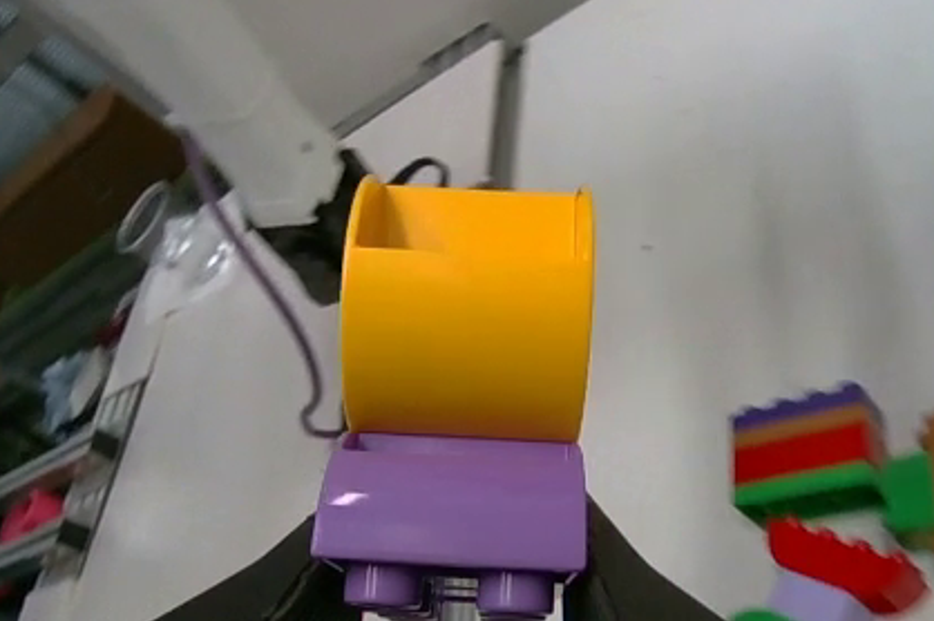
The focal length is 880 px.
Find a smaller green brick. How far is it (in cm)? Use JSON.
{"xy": [843, 488], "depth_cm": 37.9}
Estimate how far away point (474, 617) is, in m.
0.518
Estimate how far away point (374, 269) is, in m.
0.110
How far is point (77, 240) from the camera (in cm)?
390.5
